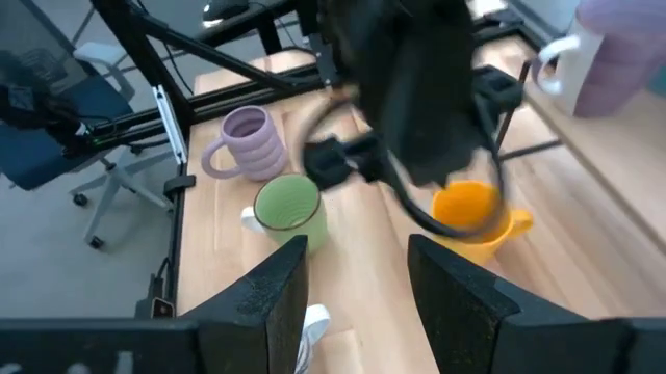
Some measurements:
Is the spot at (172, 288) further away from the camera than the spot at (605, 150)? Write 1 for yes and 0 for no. 1
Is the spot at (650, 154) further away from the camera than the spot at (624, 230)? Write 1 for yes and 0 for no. 0
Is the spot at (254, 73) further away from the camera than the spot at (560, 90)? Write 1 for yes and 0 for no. 1
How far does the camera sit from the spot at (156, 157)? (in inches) about 74 in
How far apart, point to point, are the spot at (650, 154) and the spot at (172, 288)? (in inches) about 24 in
